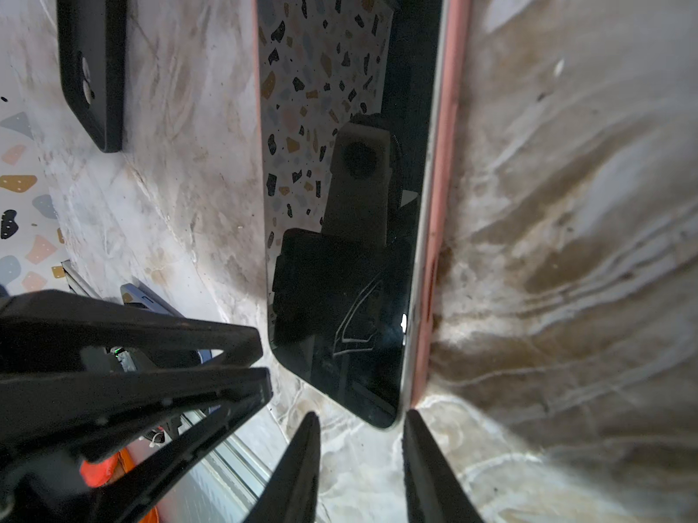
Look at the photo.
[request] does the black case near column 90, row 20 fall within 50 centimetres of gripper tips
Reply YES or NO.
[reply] YES
